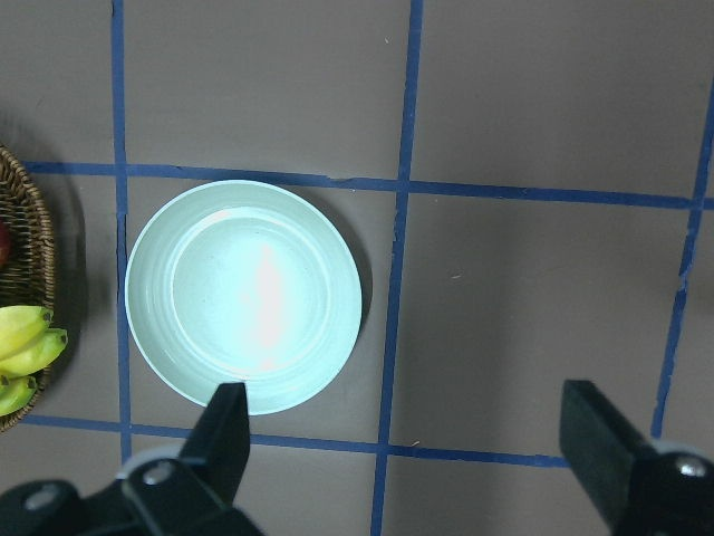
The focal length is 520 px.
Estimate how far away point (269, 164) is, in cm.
43.1
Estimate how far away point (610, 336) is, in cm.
44.4
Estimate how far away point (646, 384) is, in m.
0.45
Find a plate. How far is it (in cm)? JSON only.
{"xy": [243, 293], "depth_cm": 44.6}
